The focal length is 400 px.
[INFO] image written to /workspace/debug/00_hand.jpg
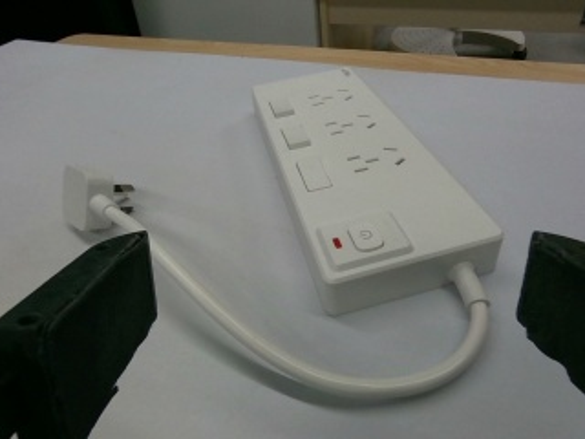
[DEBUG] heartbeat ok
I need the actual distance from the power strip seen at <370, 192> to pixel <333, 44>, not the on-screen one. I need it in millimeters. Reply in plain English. They're about 1446mm apart.
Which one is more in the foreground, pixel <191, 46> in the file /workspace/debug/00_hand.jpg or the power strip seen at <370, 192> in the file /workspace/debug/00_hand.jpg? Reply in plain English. The power strip seen at <370, 192> in the file /workspace/debug/00_hand.jpg sits closer.
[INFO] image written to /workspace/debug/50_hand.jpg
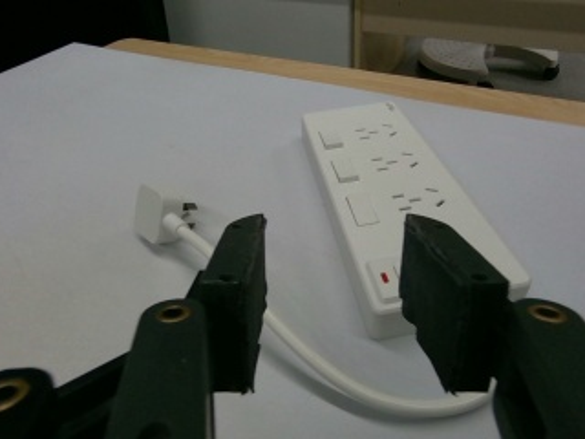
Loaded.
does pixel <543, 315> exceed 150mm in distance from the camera no
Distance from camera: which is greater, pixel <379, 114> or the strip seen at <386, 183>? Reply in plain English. Pixel <379, 114> sits farther back.
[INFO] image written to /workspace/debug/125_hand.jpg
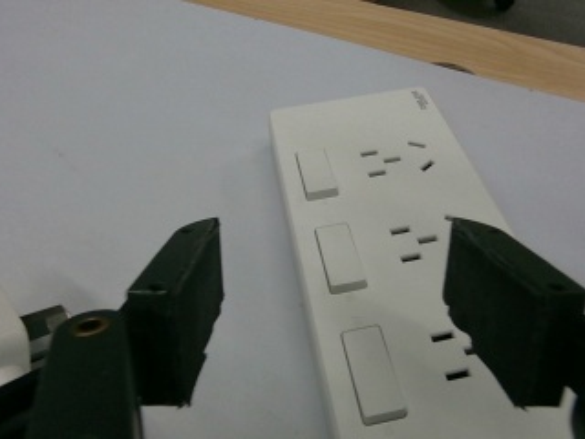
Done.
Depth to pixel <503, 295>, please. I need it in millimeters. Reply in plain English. 74mm.
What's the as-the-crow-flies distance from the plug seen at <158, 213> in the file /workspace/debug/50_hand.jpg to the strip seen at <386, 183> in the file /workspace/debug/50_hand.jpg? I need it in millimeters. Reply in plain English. It's about 153mm.
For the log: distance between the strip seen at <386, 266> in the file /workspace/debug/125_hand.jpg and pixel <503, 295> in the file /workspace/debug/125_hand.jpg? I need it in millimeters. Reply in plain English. That's roughly 74mm.
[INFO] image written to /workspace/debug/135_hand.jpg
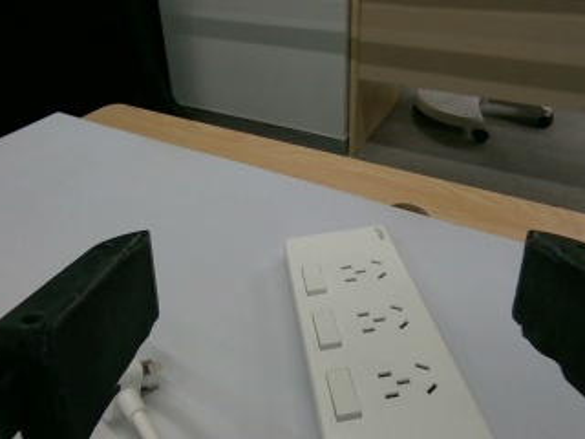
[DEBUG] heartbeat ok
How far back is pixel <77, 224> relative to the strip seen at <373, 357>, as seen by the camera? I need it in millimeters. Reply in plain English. I'd say 161mm.
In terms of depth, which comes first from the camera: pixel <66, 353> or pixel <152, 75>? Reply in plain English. Closer: pixel <66, 353>
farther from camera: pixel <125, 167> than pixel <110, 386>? yes
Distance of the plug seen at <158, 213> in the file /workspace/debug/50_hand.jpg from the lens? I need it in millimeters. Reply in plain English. Roughly 260mm from the viewpoint.
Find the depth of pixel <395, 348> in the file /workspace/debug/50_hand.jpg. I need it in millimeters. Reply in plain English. Close to 206mm.
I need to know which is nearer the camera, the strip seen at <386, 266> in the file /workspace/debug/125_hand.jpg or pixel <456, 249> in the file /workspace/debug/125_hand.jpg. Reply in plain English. It looks like pixel <456, 249> in the file /workspace/debug/125_hand.jpg is nearer.
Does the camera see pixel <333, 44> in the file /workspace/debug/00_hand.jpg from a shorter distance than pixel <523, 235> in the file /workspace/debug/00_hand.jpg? no
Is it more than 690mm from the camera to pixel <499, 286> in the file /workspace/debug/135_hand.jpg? no
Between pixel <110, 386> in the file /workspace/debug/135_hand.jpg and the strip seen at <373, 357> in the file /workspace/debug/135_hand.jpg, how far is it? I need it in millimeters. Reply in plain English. Close to 191mm.
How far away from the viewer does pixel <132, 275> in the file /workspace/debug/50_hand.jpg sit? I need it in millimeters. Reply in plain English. About 261mm from the camera.
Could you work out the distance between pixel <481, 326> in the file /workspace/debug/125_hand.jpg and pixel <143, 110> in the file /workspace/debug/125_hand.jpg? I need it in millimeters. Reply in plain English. Straight line: 233mm.
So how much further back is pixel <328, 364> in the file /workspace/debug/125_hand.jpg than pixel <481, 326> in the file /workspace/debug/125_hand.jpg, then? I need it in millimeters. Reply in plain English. Something like 48mm.
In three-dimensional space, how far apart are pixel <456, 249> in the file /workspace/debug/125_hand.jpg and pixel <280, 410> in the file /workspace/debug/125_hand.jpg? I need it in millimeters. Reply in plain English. Around 93mm, point to point.
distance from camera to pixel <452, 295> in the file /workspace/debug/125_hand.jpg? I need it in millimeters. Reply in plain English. The depth is 94mm.
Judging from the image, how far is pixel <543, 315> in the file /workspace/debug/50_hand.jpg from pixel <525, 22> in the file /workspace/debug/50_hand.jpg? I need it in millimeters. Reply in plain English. Roughly 1450mm in a straight line.
